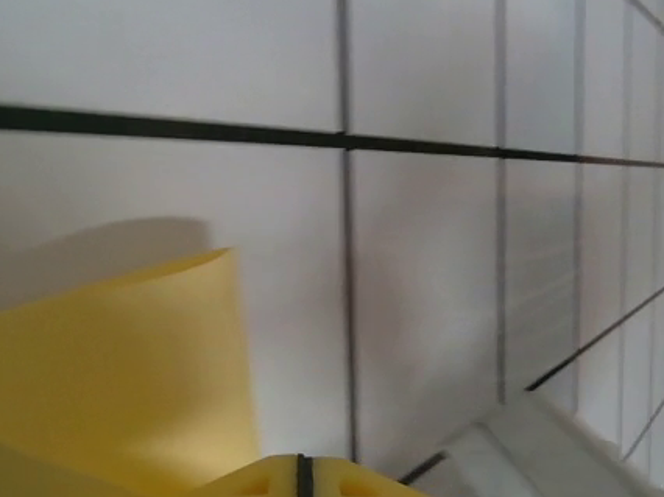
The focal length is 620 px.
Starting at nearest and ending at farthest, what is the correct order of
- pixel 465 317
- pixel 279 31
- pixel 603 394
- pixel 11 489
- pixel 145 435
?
pixel 11 489, pixel 145 435, pixel 279 31, pixel 465 317, pixel 603 394

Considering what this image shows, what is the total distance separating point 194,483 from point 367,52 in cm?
11.3

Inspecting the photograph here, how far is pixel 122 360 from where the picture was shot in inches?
4.01

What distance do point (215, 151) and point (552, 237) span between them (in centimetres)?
20.9

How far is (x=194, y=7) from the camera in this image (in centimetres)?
11.6

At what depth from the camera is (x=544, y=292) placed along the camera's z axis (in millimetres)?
281

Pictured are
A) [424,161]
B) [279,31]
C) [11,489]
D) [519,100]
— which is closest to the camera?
[11,489]

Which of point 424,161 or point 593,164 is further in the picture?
point 593,164

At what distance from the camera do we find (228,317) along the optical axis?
0.122m

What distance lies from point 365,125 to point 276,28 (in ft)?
0.127

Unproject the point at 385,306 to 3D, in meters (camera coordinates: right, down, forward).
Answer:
(0.015, 0.016, 0.174)

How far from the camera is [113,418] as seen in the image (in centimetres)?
10.1

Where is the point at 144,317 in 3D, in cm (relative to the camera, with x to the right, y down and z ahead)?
(-3.3, 1.2, 10.5)

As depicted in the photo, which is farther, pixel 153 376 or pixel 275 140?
pixel 275 140

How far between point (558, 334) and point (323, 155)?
0.198 m

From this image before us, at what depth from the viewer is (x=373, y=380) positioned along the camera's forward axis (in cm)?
17.0

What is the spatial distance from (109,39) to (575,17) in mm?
266

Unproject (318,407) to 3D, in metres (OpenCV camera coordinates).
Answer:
(-0.003, 0.039, 0.151)

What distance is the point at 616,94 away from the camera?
1.225 feet

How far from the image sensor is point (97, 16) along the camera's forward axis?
10.0cm

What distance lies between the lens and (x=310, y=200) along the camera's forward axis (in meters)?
0.146

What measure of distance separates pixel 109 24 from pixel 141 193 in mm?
29

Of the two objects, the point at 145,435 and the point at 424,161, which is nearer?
the point at 145,435
